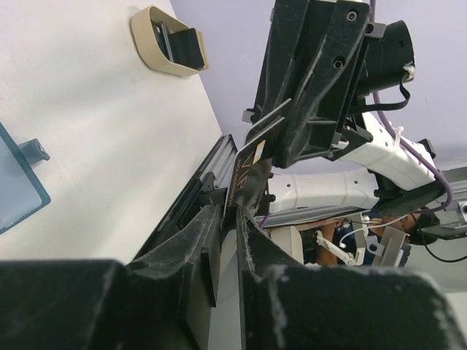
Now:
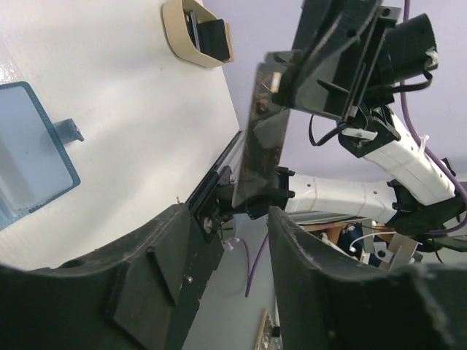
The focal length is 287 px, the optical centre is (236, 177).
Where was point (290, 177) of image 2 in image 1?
[269, 180]
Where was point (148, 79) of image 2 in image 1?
[119, 93]
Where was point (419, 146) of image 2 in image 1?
[394, 139]
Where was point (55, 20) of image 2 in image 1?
[14, 42]
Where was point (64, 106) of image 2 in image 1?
[29, 126]
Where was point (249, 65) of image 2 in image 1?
[226, 70]
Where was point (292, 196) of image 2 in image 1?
[273, 199]
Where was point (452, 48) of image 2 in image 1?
[422, 40]
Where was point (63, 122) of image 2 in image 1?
[28, 142]
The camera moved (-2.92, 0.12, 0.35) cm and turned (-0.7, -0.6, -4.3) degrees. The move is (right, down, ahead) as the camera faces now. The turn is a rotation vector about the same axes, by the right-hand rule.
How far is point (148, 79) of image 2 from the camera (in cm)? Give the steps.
Same point in image 1: (119, 93)
Lens distortion: small
Without the rotation = (119, 93) rotated by (0.7, 0.6, 4.3) degrees = (129, 81)
Parallax in x = 129 − 148 = -19 px
Pixels from centre = 129 − 236 = -107 px
Depth = (focal length × move right − pixels from centre × move ahead) / parallax = (287 × (-2.92) − (-107) × 0.35) / (-19) = (-838.04 − (-37.45)) / (-19) = -800.59 / (-19) = 42.1 cm
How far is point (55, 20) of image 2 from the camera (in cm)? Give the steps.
Same point in image 1: (14, 42)
Lens distortion: small
Without the rotation = (14, 42) rotated by (0.7, 0.6, 4.3) degrees = (28, 23)
Parallax in x = 28 − 55 = -27 px
Pixels from centre = 28 − 236 = -208 px
Depth = (focal length × move right − pixels from centre × move ahead) / parallax = (287 × (-2.92) − (-208) × 0.35) / (-27) = (-838.04 − (-72.8)) / (-27) = -765.24 / (-27) = 28.3 cm
